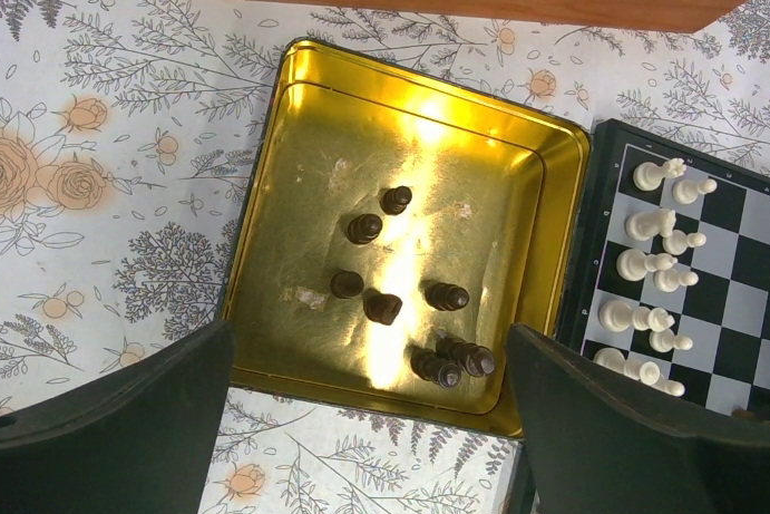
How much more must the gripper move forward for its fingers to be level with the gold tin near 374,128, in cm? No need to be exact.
17 centimeters

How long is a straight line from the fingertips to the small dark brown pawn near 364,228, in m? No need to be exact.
0.12 meters

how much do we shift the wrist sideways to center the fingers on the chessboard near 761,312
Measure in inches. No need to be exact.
10 inches right

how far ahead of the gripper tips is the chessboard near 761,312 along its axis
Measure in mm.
101 millimeters

